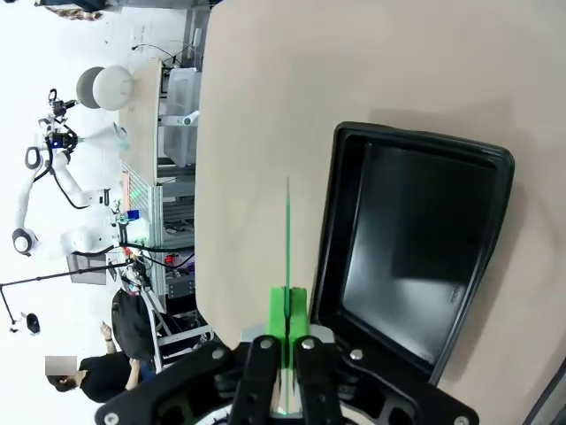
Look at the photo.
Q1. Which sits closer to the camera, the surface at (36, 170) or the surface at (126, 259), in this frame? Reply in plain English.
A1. Should be the surface at (36, 170).

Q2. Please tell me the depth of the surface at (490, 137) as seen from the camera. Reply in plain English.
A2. I'd say 0.17 metres.

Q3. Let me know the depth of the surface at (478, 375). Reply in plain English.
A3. Roughly 0.19 metres.

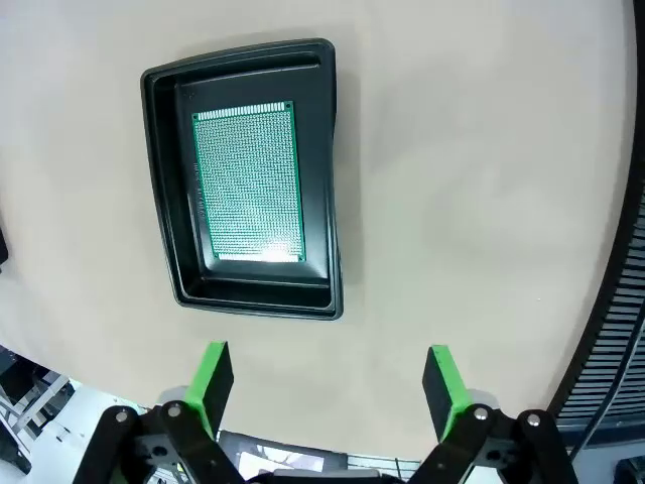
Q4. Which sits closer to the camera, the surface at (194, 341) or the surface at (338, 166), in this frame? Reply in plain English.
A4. Should be the surface at (338, 166).

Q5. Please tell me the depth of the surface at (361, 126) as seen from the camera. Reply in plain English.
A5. I'd say 0.23 metres.

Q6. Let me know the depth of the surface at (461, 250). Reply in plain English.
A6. Roughly 0.25 metres.

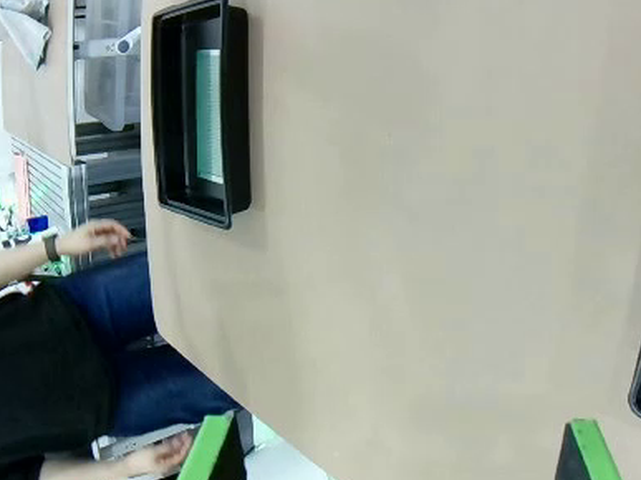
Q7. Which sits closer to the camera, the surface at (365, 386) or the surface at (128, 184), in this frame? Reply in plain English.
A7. Should be the surface at (365, 386).

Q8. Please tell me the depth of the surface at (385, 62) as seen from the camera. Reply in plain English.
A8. I'd say 0.35 metres.

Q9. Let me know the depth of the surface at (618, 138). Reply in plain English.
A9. Roughly 0.24 metres.

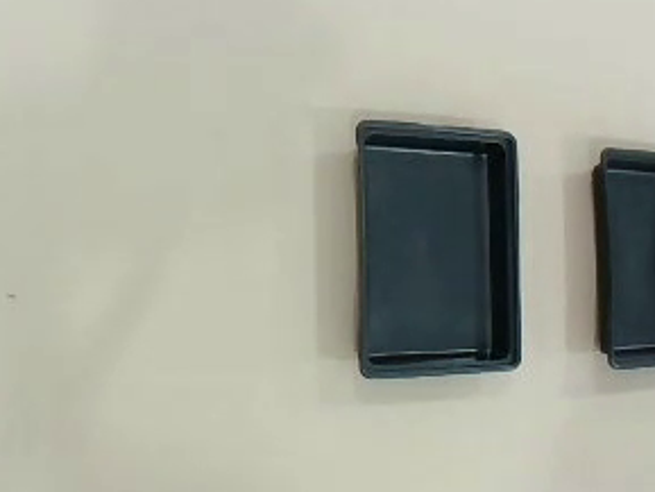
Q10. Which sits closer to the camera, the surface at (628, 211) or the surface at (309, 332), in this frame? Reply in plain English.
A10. Should be the surface at (309, 332).

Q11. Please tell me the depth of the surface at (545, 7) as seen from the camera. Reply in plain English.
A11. I'd say 0.70 metres.

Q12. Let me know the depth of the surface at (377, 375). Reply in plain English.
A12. Roughly 0.59 metres.

